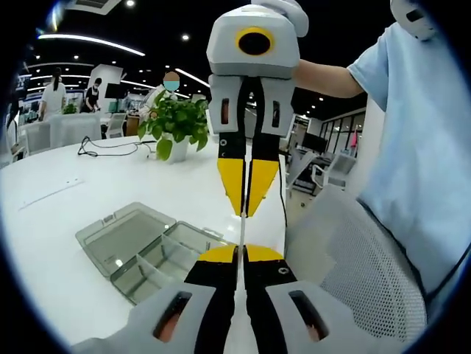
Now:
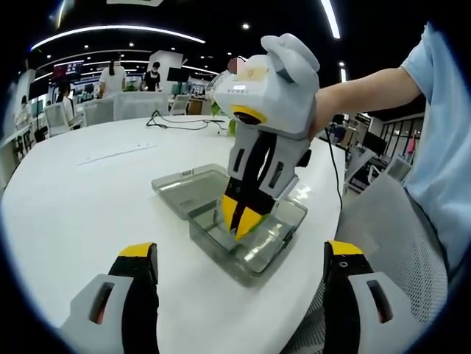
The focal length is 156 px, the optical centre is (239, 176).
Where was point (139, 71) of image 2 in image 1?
[81, 87]
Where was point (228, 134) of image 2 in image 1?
[157, 157]
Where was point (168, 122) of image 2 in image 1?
[100, 148]
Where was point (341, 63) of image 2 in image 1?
hidden
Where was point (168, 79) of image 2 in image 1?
[106, 96]
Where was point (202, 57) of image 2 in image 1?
[141, 71]
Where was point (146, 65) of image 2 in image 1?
[88, 80]
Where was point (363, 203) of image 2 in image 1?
[311, 219]
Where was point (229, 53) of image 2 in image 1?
[167, 66]
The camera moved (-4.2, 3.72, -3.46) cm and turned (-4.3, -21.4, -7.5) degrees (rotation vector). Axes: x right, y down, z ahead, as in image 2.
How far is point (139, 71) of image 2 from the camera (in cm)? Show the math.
Match in image 1: (81, 87)
Lens distortion: too large to triangulate
Estimated depth: about 362.1 cm
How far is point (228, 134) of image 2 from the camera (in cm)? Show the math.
Match in image 1: (157, 157)
Lens distortion: too large to triangulate
Estimated depth: about 78.3 cm
